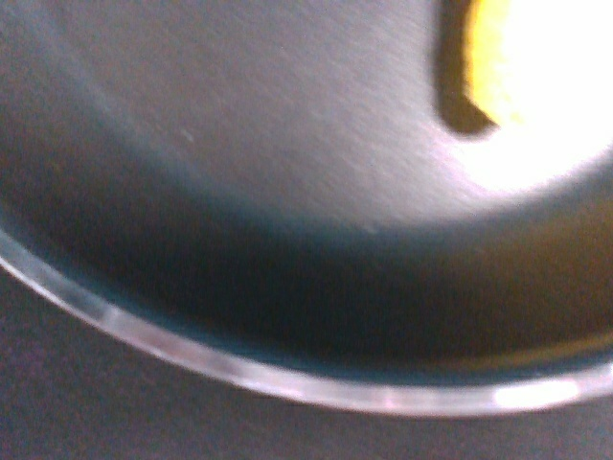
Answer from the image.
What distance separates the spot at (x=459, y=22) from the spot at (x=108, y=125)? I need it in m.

0.083 m.

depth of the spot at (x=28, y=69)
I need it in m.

0.129 m.

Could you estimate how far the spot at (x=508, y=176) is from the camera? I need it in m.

0.135 m.

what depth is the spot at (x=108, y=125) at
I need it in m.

0.133 m.

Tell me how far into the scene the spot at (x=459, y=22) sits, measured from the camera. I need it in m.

0.135 m.

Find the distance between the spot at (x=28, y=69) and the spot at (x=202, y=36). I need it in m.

0.039 m.

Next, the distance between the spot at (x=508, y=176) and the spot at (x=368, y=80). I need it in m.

0.039 m.

